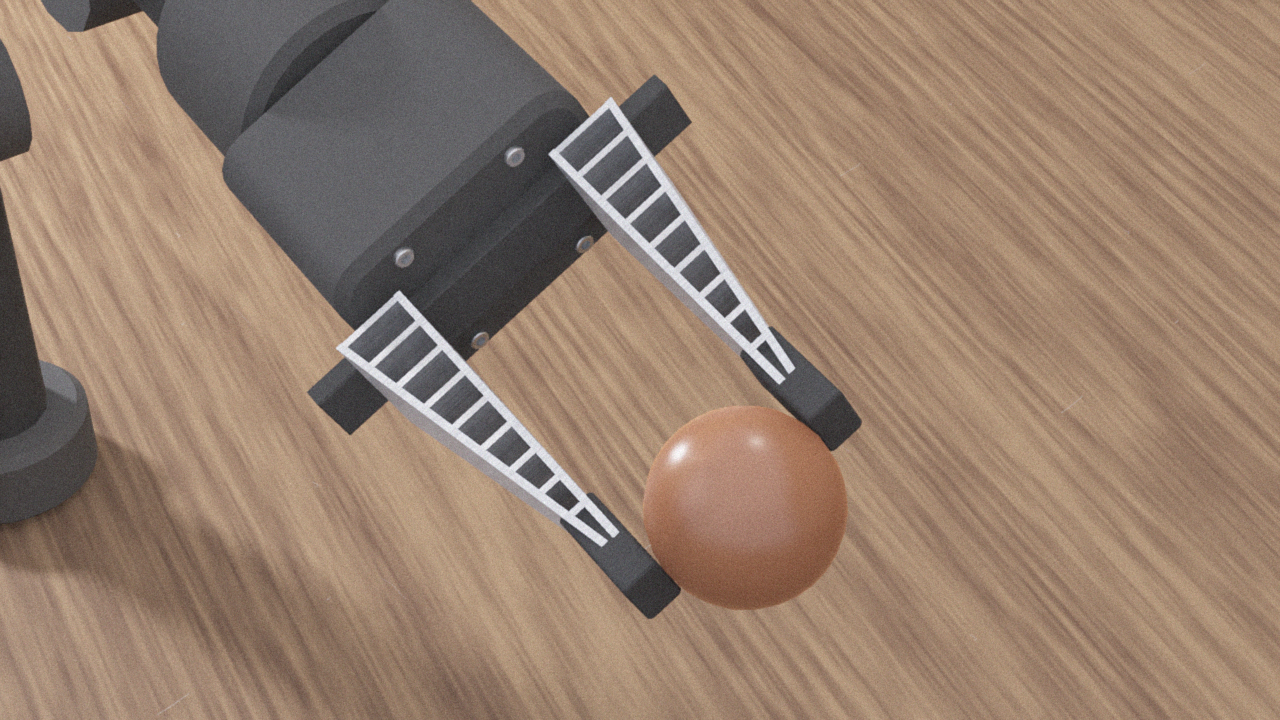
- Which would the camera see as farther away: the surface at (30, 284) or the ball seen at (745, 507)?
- The surface at (30, 284) is deeper.
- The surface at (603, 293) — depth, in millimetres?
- That's 1219 millimetres.
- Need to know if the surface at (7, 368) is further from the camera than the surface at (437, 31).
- yep
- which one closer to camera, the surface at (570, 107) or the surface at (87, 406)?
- The surface at (570, 107) is in front.
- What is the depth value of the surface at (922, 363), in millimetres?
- It's about 1171 millimetres away.
